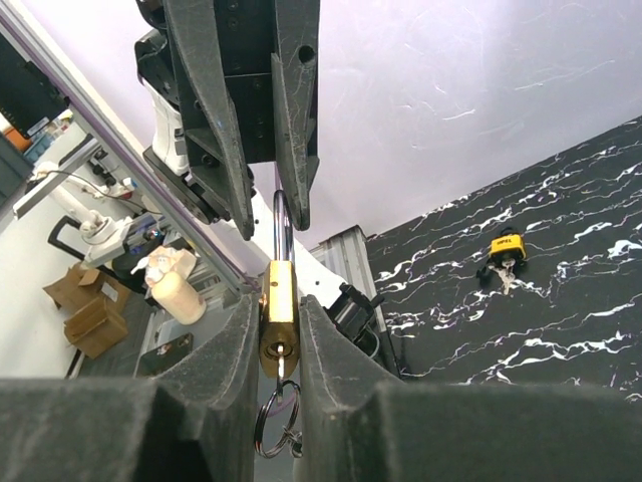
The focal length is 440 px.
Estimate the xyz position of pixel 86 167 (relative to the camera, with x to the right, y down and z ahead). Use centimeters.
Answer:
(-64.9, -20.4, 115.3)

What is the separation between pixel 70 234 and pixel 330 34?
143.2cm

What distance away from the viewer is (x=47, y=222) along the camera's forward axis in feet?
8.80

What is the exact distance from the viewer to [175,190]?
55.7 centimetres

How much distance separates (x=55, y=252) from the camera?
264.6 centimetres

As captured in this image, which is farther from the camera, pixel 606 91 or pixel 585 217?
pixel 606 91

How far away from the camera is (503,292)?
68.4cm

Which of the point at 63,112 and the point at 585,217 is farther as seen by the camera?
the point at 63,112

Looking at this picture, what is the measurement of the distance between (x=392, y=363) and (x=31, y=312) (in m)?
2.41

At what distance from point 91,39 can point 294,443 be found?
2.319ft

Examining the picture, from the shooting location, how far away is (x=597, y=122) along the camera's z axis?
2.735 ft

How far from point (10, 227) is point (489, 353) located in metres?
2.74

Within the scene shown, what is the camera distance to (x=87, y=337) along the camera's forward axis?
2.45 m

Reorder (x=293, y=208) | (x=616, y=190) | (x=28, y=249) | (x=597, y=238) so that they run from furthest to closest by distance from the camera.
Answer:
(x=28, y=249), (x=616, y=190), (x=597, y=238), (x=293, y=208)

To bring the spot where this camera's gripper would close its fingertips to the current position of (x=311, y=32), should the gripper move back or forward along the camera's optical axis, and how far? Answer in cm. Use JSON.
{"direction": "forward", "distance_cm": 5.2}

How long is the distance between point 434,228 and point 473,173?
141mm

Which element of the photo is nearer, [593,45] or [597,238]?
[597,238]

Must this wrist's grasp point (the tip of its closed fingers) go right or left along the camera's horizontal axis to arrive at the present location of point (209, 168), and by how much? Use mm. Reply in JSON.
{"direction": "left", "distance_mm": 40}

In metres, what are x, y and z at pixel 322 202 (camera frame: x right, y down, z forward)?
(0.001, -0.081, 0.922)

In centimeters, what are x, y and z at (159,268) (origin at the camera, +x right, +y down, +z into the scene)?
(-36.1, 6.2, 94.7)

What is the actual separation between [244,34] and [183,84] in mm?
39

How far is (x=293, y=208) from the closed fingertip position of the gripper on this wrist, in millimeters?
53

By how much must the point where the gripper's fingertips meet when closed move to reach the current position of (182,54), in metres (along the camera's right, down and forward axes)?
(-0.042, -0.102, 0.042)

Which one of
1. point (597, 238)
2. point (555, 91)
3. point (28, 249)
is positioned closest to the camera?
point (597, 238)

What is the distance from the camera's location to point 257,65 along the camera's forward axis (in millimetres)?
220

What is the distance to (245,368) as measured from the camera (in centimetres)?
8.3

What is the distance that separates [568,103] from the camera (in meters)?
0.82
